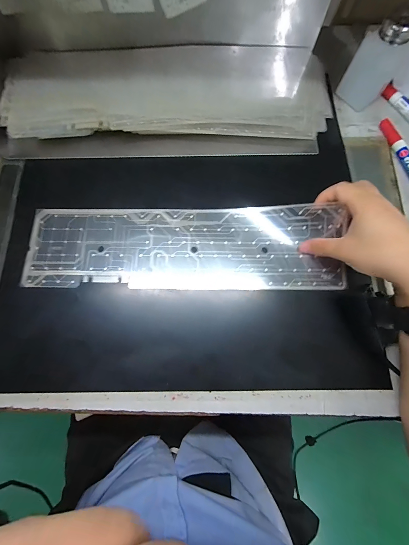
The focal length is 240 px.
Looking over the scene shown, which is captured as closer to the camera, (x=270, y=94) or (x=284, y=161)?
(x=284, y=161)

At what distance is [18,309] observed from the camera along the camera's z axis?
30.7cm

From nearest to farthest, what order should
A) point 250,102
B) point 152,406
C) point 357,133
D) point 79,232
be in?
point 152,406 → point 79,232 → point 357,133 → point 250,102

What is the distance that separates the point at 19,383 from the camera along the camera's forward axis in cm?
28.6

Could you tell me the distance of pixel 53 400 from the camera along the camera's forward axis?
28.1 cm

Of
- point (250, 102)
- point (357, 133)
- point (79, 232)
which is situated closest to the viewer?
point (79, 232)

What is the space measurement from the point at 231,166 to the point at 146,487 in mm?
461

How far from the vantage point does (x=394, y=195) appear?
13.78 inches

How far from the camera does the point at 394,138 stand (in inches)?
14.26

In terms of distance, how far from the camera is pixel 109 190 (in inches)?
15.35

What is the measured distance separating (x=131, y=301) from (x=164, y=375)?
0.100m

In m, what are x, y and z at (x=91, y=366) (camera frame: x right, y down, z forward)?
(-0.136, 0.113, 0.294)

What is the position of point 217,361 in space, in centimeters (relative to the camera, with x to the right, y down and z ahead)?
(1.5, 10.4, 28.7)

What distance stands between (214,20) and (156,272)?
0.367m

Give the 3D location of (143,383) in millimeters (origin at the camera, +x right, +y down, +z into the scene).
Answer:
(-71, 130, 286)

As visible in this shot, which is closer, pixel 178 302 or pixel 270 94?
pixel 178 302

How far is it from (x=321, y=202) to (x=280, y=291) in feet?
0.398

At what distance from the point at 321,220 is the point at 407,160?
172 millimetres

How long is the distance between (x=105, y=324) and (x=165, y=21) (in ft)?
1.422

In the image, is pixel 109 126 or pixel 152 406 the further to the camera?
pixel 109 126

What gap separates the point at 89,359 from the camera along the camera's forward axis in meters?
0.296

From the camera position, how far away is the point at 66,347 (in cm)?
29.9

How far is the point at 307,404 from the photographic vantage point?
0.278 metres
